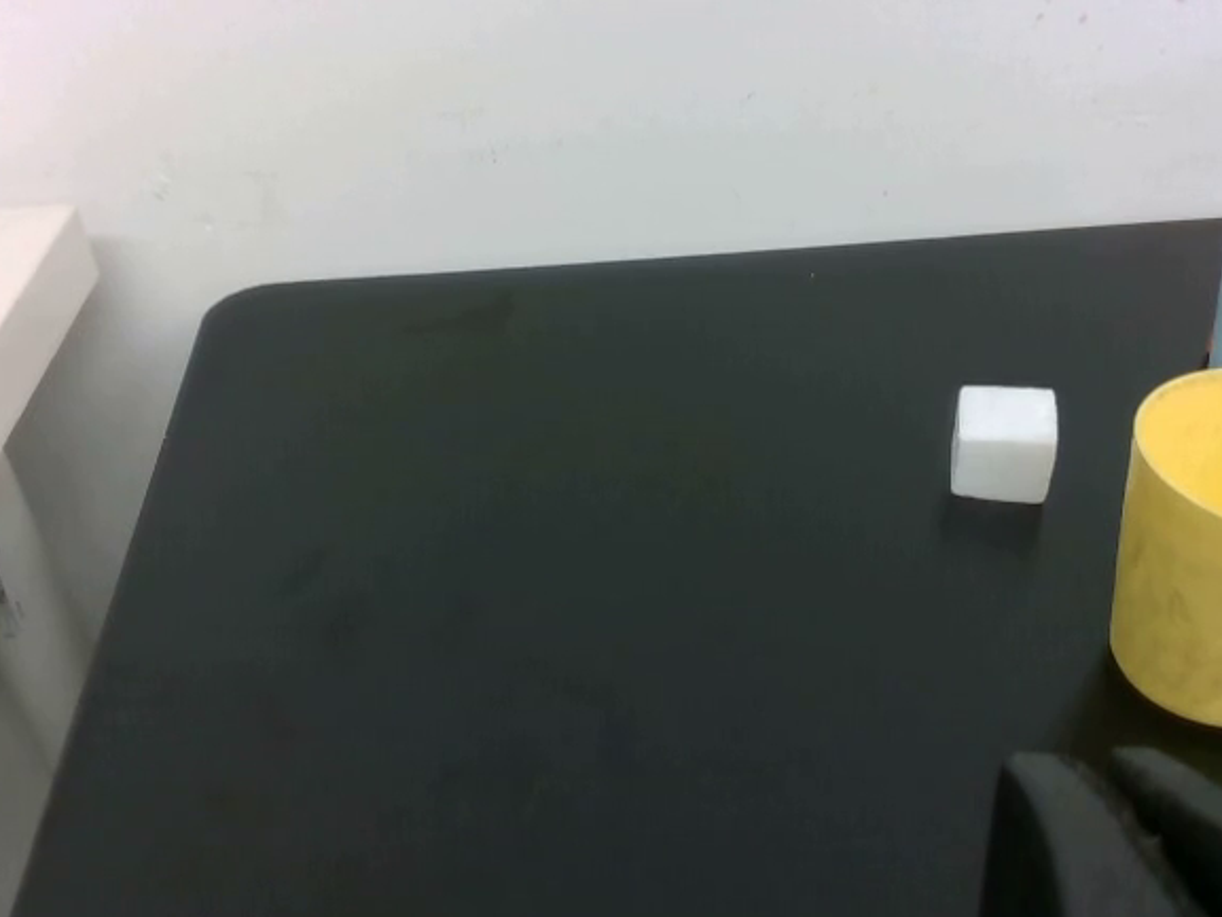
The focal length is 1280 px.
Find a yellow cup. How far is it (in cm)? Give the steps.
Pixel: (1201, 549)
Edge pixels: (1191, 373), (1191, 721)
Span in the image = 721 - 373 = 348 px
Real span ≈ 10.5 cm
Depth = focal length * real span / span in the image = 1280 * 10.5 / 348 = 38.6 cm
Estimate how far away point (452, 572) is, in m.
0.467
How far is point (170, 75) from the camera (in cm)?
57.4
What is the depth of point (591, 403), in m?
0.548
